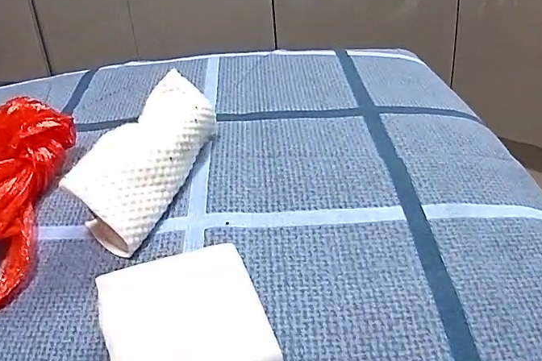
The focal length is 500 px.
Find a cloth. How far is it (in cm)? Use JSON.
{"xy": [194, 352], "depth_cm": 15.1}
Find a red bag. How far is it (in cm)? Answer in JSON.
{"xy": [24, 138], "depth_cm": 25.8}
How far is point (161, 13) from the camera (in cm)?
121.7
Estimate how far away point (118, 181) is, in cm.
22.7
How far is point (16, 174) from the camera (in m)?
0.256
